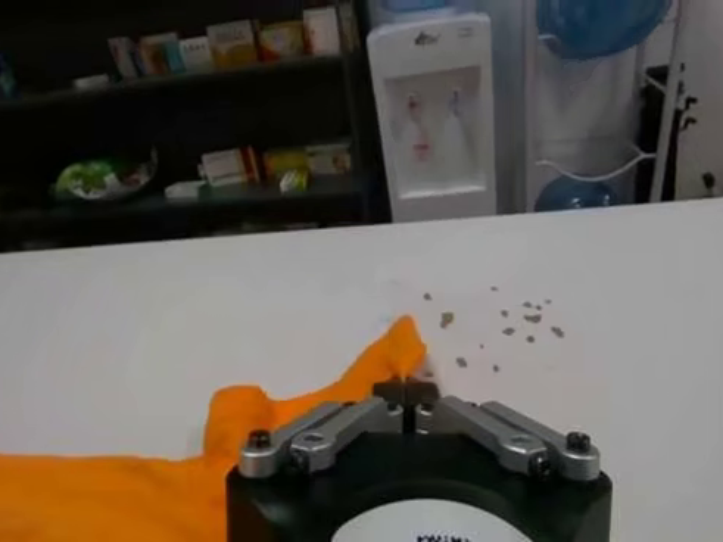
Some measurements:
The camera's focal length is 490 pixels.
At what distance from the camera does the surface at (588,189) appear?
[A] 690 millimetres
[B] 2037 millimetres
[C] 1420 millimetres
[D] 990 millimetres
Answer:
[C] 1420 millimetres
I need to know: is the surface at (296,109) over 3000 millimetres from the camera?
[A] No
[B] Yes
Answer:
[A] No
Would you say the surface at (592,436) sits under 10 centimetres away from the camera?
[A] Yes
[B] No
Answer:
[B] No
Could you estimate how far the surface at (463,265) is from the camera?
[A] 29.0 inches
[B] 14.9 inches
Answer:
[B] 14.9 inches
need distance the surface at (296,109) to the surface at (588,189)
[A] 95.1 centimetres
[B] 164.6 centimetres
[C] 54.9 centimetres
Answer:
[A] 95.1 centimetres
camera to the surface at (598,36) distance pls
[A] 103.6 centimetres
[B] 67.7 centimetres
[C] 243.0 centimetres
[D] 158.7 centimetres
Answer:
[A] 103.6 centimetres
